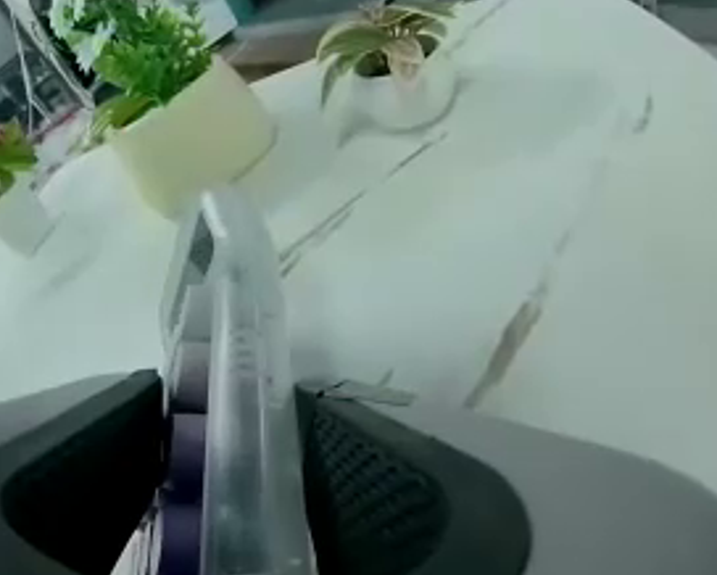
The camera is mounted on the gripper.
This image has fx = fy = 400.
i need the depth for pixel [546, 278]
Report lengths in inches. 6.4
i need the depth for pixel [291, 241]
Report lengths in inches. 8.8
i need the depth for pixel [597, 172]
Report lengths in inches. 7.1
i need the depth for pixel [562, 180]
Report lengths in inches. 7.3
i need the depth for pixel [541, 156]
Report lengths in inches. 7.8
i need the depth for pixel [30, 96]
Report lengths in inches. 87.6
